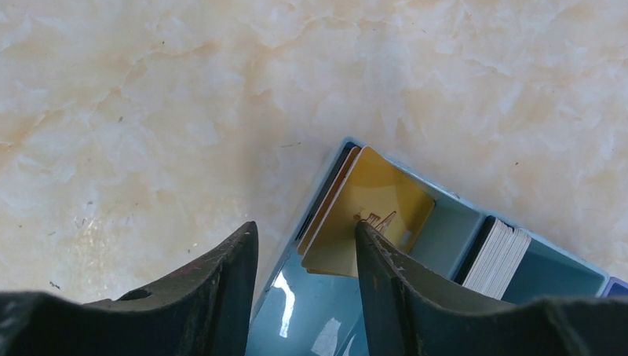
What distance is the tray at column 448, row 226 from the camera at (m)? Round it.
0.17 m
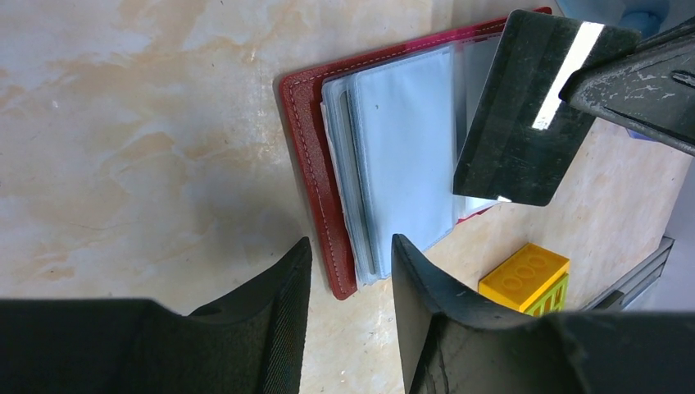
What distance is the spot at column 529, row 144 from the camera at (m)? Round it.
0.16 m
